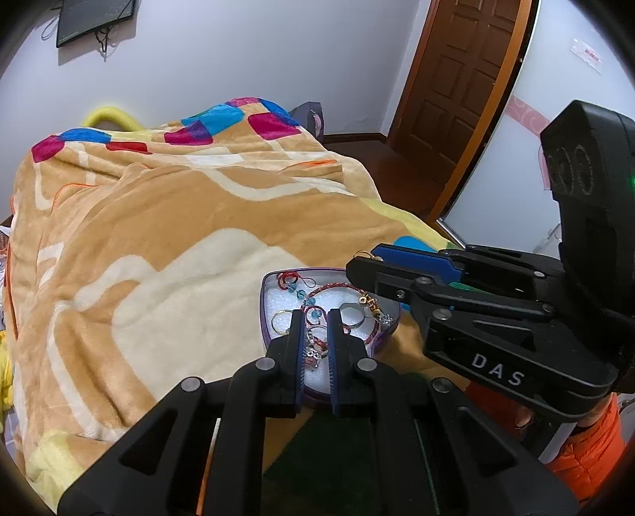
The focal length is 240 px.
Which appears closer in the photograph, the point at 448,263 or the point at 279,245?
the point at 448,263

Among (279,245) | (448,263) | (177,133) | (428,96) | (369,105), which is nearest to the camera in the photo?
(448,263)

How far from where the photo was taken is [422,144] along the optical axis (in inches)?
66.51

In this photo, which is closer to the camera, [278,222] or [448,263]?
[448,263]

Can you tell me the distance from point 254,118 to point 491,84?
158.1 centimetres

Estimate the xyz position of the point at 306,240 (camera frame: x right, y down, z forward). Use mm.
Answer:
(-10, -15, 238)

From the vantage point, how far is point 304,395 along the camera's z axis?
0.405 feet

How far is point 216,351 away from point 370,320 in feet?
0.371

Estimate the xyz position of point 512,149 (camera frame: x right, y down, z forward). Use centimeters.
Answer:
(83.2, -45.2, 71.5)

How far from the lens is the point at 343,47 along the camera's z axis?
1137 mm

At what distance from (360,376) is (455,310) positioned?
4.2 cm

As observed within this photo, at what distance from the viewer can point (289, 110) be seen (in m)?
1.346

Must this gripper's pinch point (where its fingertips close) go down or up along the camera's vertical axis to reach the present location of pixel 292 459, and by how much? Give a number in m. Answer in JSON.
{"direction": "down", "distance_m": 0.090}

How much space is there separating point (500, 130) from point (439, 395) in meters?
1.163

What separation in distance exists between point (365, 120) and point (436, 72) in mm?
748

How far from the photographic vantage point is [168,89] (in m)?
0.815

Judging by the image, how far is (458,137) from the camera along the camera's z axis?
1.400m

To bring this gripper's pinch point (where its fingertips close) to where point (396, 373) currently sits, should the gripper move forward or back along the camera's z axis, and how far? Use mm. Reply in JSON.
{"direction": "back", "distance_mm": 57}

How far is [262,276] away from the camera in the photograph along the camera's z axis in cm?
20.7

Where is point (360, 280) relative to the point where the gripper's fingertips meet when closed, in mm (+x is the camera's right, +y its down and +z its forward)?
(24, -21, 6)

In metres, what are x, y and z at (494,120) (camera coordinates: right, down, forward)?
(0.750, -0.575, 0.712)

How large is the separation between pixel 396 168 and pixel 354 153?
0.342 m

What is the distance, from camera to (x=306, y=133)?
0.568m

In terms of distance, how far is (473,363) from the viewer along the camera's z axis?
63 mm

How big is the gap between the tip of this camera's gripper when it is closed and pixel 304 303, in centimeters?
4.6

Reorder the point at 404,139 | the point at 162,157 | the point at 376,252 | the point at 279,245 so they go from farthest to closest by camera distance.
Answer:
1. the point at 404,139
2. the point at 162,157
3. the point at 279,245
4. the point at 376,252

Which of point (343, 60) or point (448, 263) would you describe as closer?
point (448, 263)
